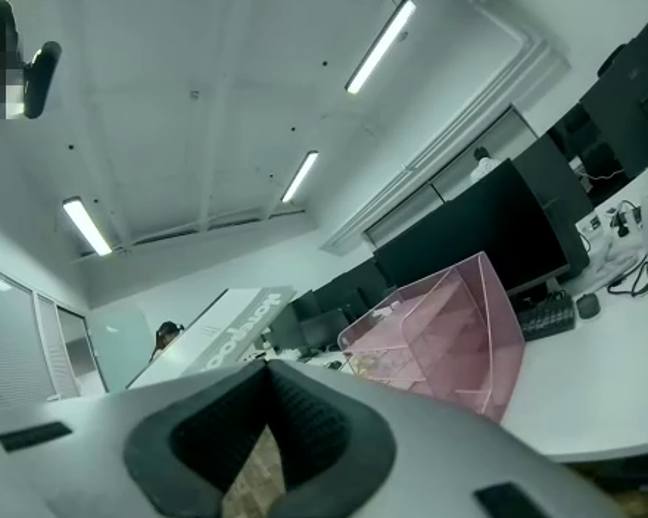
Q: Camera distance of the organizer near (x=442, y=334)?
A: 0.4 m
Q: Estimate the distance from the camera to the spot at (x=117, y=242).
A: 2.7 m
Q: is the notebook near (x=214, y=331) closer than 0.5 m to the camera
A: yes
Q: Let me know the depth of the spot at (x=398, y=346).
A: 0.4 m
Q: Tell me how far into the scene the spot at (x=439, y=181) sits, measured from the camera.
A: 3.3 m
